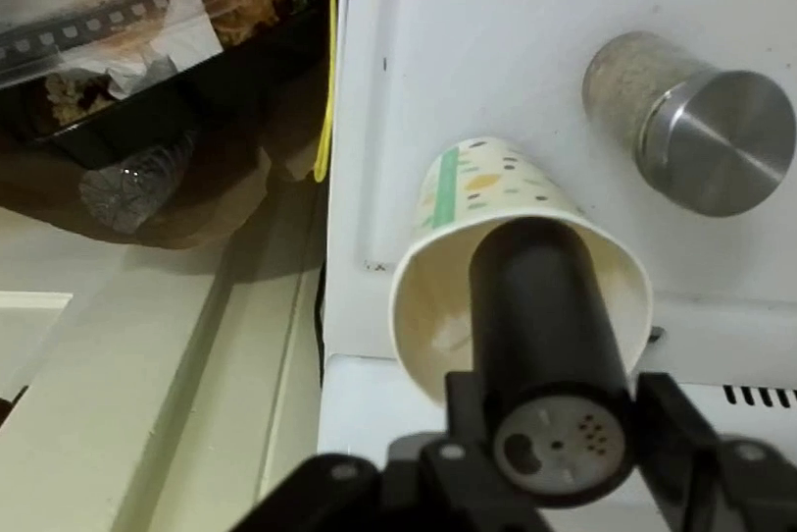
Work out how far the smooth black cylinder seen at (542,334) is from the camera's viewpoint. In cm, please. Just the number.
16.6
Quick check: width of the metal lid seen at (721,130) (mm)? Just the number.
44
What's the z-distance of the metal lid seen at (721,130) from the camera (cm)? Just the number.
22.1
